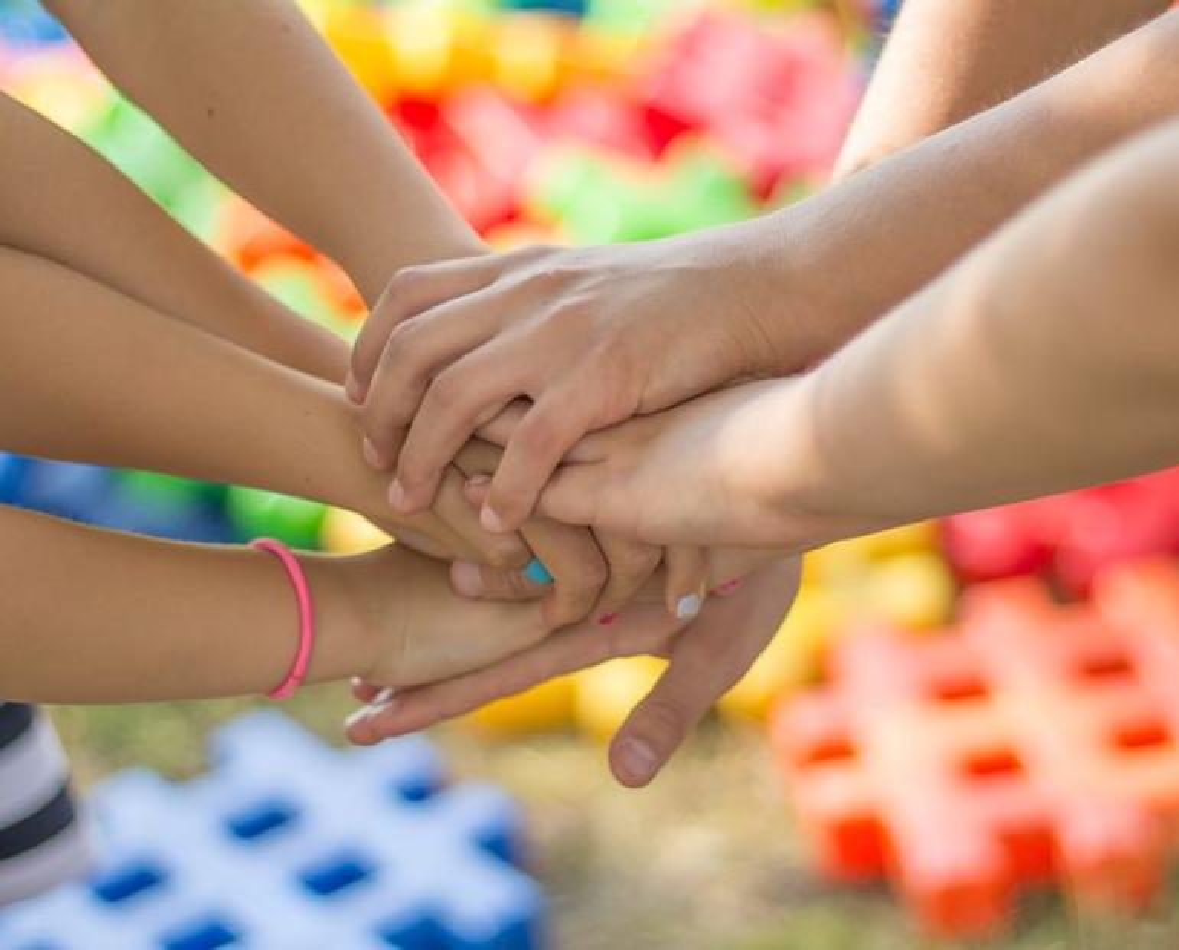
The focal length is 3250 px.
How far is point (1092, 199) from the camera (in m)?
0.835
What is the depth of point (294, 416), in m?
1.116
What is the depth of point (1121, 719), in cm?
138.9
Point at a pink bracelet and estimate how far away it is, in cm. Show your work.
Position in the image: (302, 616)
Endpoints: (284, 544), (297, 688)
Apparent span = √((297 - 284)² + (688 - 544)²) = 145 px
Physical span ≈ 5.0 cm
Depth = focal length · physical span / apparent span = 3250 · 5.0 / 145 = 112.1 cm
